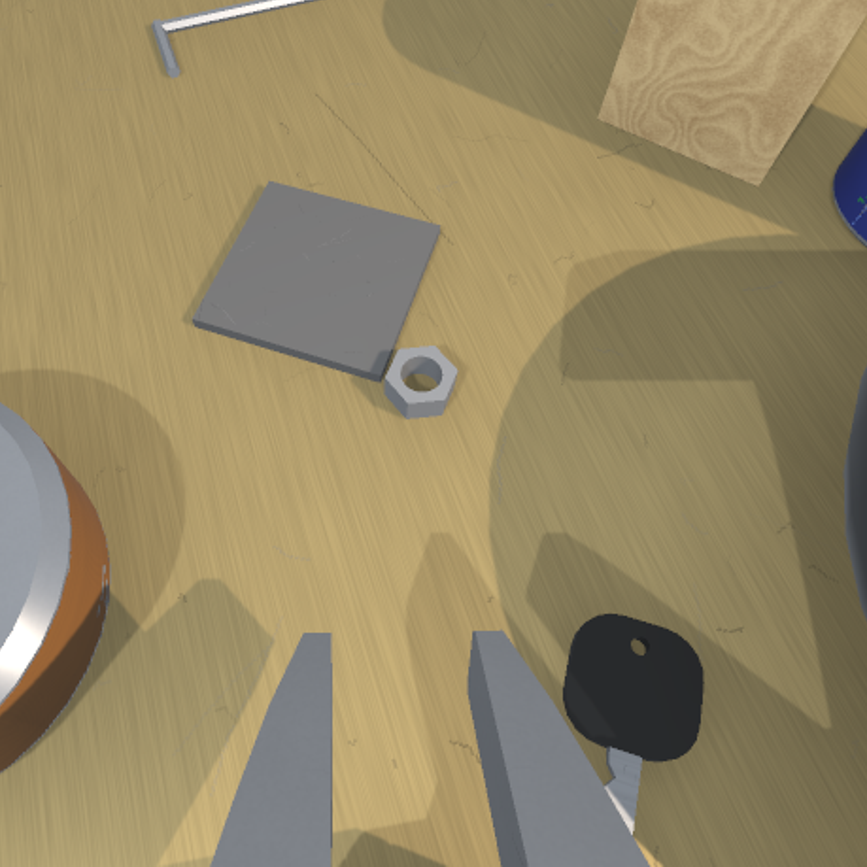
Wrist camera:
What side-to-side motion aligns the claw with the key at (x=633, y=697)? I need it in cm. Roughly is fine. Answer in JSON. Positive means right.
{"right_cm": 5}
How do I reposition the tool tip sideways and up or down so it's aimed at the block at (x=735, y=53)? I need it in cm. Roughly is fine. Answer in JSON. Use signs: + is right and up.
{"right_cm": 10, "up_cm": 8}
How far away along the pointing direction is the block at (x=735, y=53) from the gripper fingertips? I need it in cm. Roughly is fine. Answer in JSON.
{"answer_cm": 14}
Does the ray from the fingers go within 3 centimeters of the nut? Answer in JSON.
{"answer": true}
